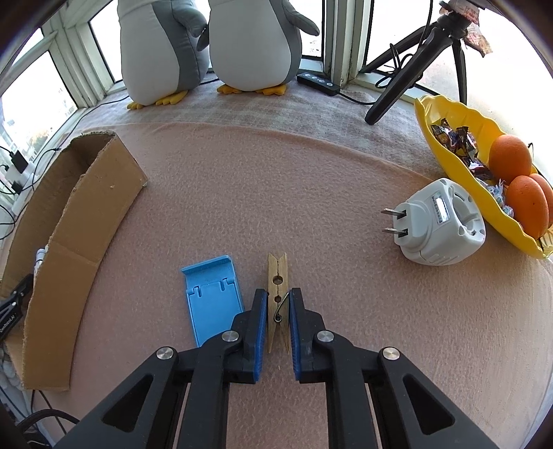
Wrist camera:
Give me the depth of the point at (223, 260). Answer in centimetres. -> Estimated at 13.7 centimetres.
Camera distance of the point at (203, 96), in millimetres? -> Depth: 259 millimetres.
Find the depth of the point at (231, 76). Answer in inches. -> 8.7 inches or so.
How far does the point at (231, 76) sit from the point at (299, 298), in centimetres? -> They're about 28.5 centimetres apart.
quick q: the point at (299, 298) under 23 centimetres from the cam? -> yes
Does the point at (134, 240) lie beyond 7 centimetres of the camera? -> yes
